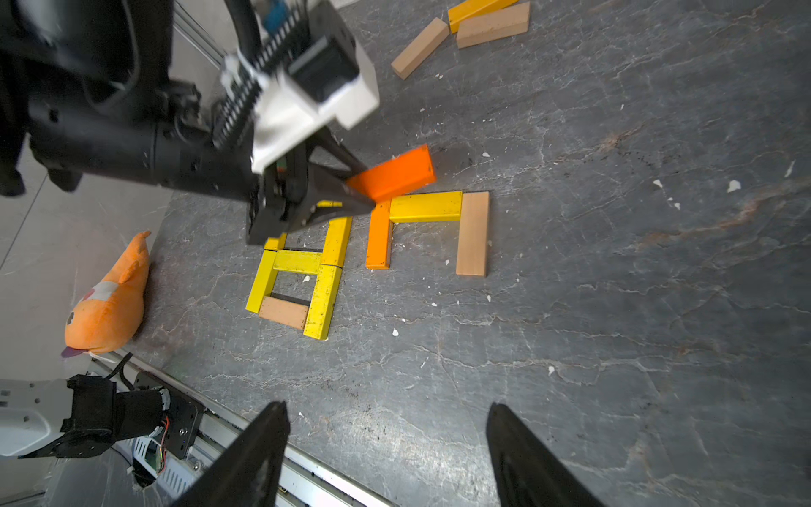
Query: where's the orange block near (404,175) from the tool tip, lateral vertical and depth
(Unit: millimetres)
Result: 8 mm to the right, then 38 mm up, then 172 mm forward
Query: lateral offset of the yellow block near (423,206) from the gripper fingers, in millimetres?
Result: 37 mm to the right
Query: What's the forward offset of the yellow block near (423,206) from the fingertips along the tool axis, in millimetres?
Result: 269 mm
